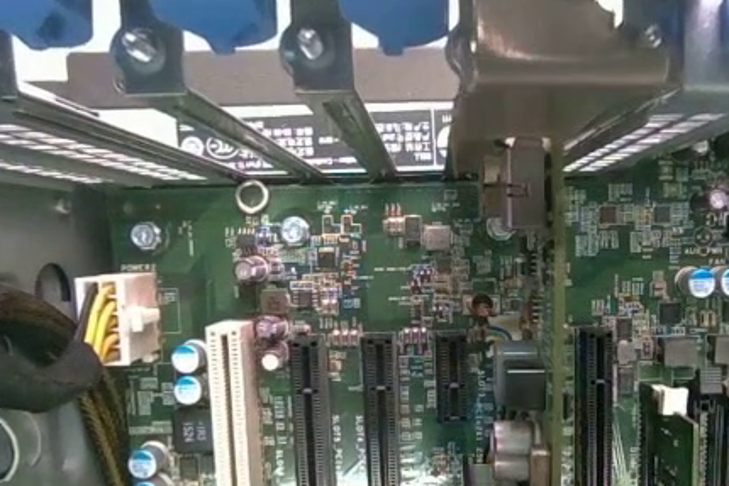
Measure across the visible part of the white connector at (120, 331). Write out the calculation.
Real size: about 2.3 cm
Edges: (115, 275), (123, 364)
Size in pixels = sqrt((123 - 115)^2 + (364 - 275)^2) = 89 px
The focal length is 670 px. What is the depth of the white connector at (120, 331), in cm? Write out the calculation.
Distance from the camera = focal length * real size / size in pixels = 670 * 2.3 / 89 = 17.3 cm
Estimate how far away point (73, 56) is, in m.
0.078
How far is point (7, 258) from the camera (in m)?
0.153
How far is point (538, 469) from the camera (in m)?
0.122
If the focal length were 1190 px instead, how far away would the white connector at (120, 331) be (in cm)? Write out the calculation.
Distance from the camera = focal length * real size / size in pixels = 1190 * 2.3 / 89 = 30.8 cm
